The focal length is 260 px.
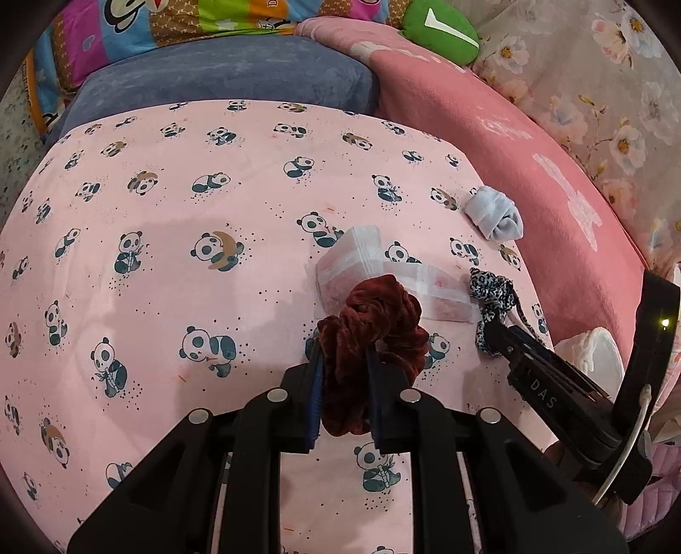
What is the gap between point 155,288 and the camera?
135mm

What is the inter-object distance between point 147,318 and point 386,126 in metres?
0.344

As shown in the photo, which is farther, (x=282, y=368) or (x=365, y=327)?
(x=282, y=368)

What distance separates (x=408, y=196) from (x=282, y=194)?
0.120 metres

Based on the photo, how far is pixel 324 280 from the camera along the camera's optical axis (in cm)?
15.9

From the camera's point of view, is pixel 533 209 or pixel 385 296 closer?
pixel 385 296

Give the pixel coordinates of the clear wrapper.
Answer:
(366, 264)

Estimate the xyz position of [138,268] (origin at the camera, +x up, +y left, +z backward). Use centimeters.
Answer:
(0.7, 14.1, -13.6)

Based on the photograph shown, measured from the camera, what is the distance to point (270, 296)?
0.518 ft

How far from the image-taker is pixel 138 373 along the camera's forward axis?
0.109 m

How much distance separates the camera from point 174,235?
0.155 metres

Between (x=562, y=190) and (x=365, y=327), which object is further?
(x=562, y=190)

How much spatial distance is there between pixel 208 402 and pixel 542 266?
479 mm

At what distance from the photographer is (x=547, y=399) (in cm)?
9.0

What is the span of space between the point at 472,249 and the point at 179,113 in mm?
368

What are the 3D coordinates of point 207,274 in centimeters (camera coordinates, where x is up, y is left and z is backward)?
(0.3, 8.9, -15.1)

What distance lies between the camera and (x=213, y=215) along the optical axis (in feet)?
0.562

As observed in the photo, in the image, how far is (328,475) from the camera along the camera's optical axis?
0.117 m
